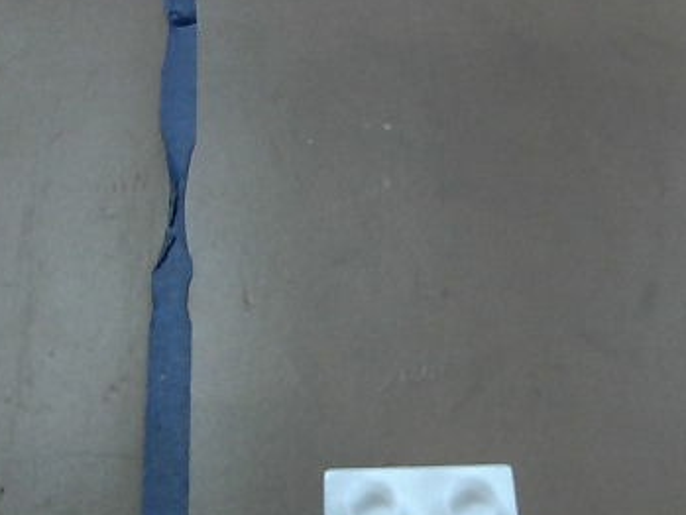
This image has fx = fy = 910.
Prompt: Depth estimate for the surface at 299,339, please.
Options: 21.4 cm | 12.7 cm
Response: 21.4 cm

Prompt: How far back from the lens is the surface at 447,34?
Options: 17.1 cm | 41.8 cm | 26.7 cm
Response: 26.7 cm

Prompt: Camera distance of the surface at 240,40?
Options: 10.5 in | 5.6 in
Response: 10.5 in

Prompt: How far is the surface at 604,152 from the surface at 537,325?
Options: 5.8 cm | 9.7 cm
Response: 5.8 cm

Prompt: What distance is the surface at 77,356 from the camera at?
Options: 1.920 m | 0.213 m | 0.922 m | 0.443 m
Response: 0.213 m

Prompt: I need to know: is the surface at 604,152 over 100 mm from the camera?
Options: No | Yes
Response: Yes

